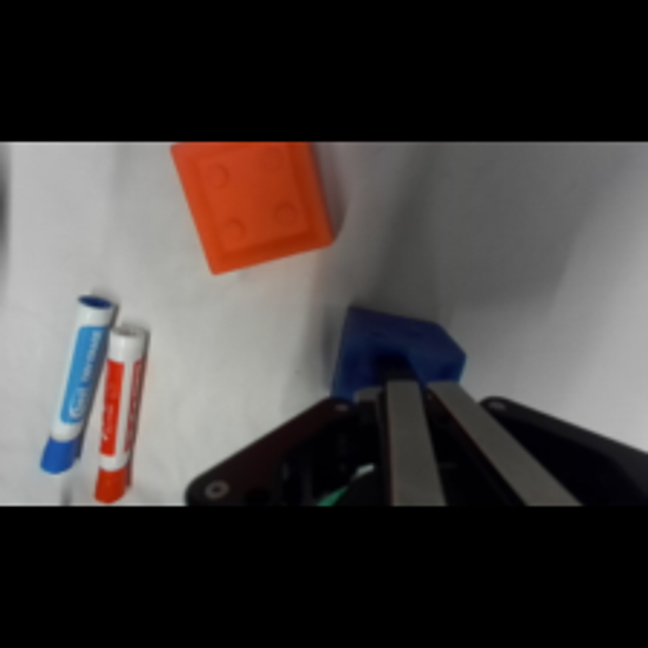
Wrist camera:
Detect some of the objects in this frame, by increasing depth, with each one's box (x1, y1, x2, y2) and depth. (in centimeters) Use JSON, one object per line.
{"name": "orange square block", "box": [174, 142, 333, 275], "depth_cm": 13.7}
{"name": "red marker", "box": [95, 327, 148, 503], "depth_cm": 19.8}
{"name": "blue marker", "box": [40, 298, 116, 474], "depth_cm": 20.1}

